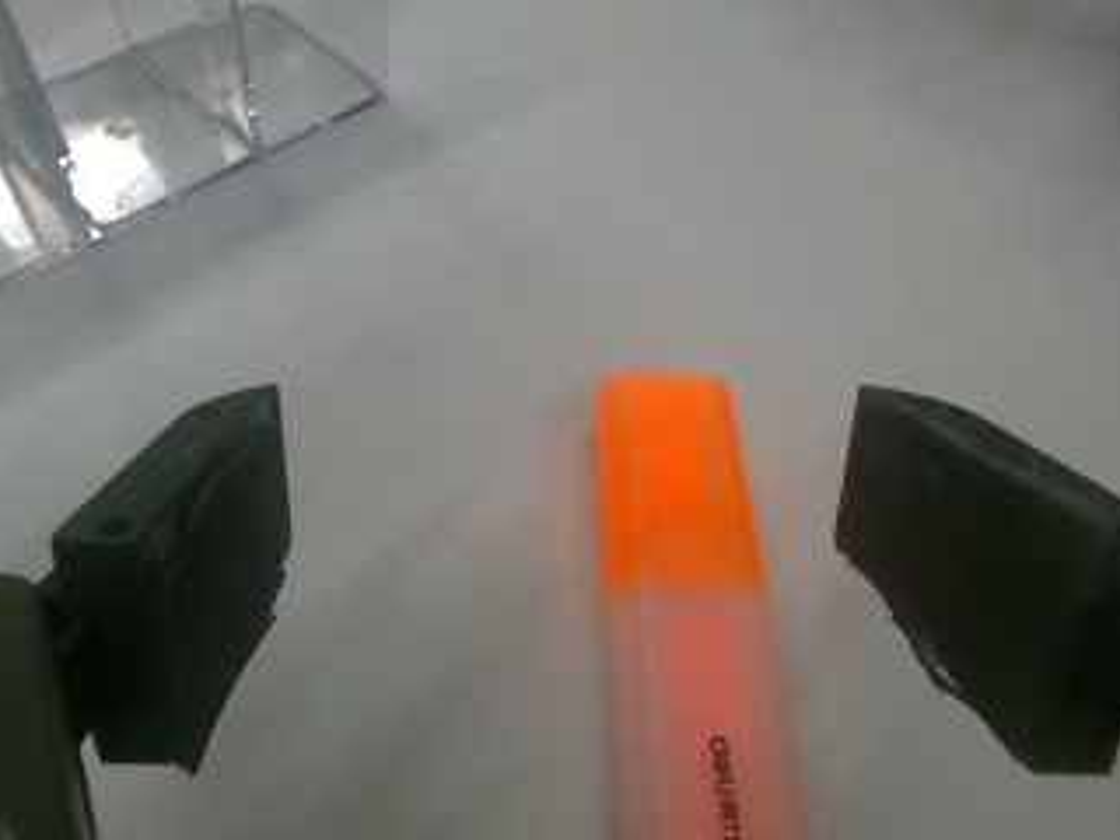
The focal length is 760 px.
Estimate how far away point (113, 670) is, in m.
0.064
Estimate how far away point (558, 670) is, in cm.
12.0
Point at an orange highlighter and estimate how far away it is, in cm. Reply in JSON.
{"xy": [705, 740], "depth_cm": 10.1}
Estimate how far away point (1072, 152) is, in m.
0.217
